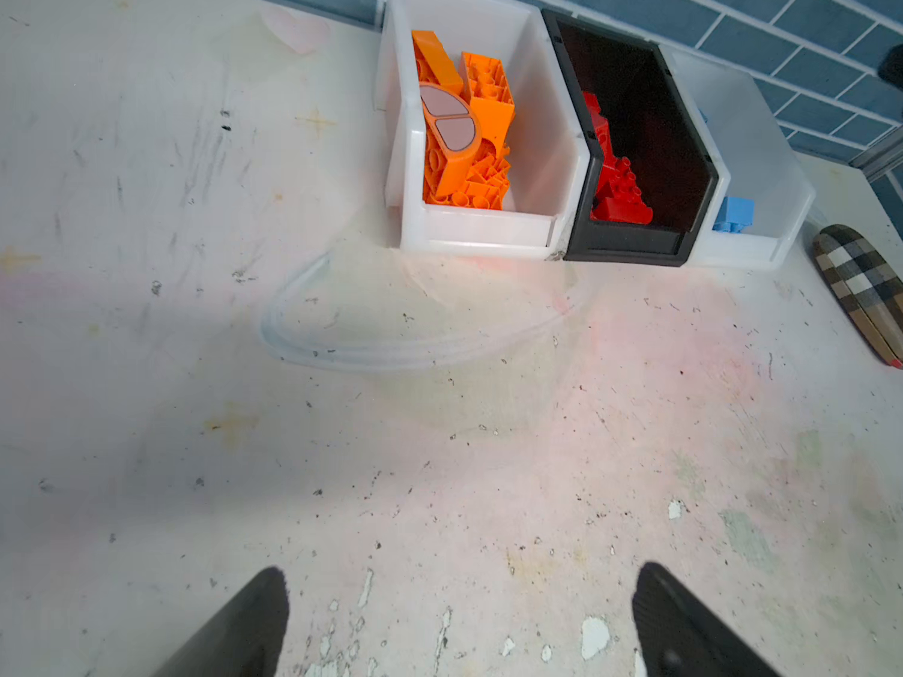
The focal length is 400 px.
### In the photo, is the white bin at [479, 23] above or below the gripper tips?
above

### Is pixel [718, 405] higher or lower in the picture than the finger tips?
higher

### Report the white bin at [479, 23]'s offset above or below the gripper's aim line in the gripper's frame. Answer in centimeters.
15.3 centimeters up

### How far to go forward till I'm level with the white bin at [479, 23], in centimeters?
31.4 centimeters

